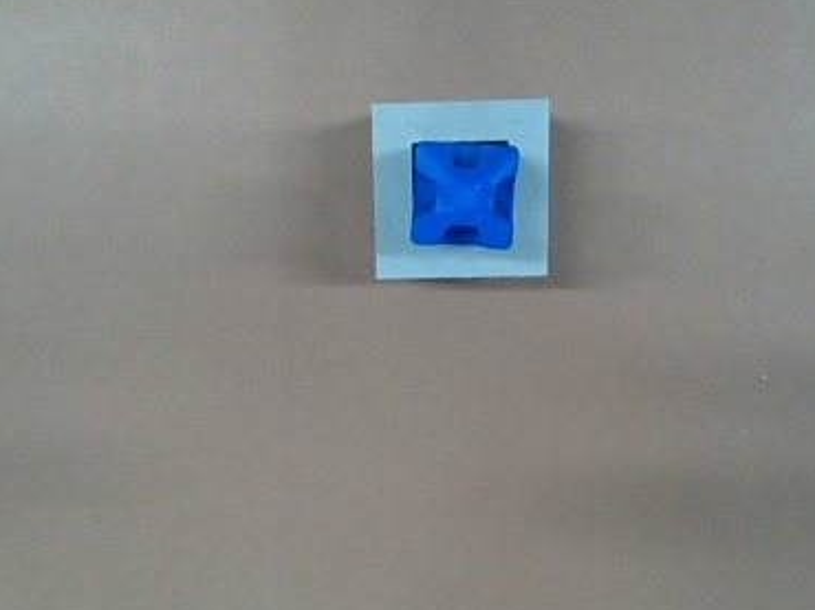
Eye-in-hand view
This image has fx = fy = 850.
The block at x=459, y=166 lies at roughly 42.3 cm from the camera.
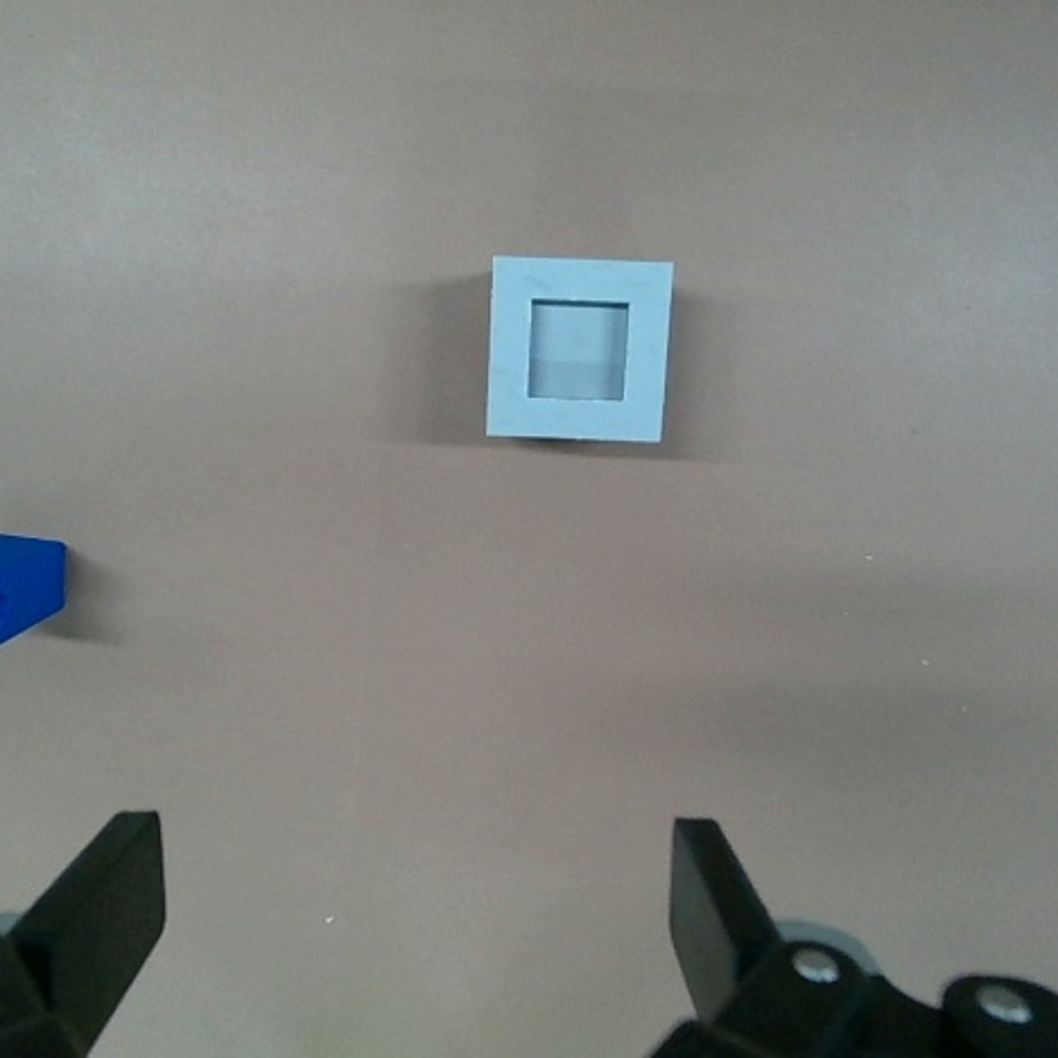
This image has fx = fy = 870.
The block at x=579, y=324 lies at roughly 45.2 cm from the camera.
